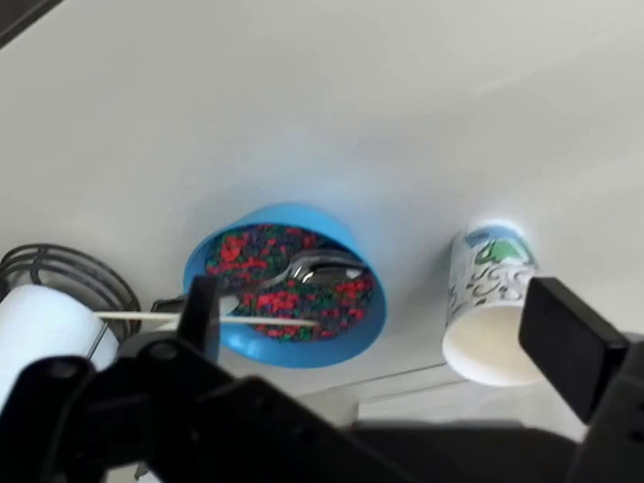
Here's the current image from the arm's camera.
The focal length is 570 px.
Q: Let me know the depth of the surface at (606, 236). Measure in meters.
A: 0.477m
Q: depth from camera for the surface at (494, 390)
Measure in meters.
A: 0.583m
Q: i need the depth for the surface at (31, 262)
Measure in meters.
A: 0.558m
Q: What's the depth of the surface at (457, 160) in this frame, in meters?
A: 0.450m
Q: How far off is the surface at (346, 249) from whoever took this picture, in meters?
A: 0.472m
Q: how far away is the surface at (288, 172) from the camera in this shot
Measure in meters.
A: 0.475m
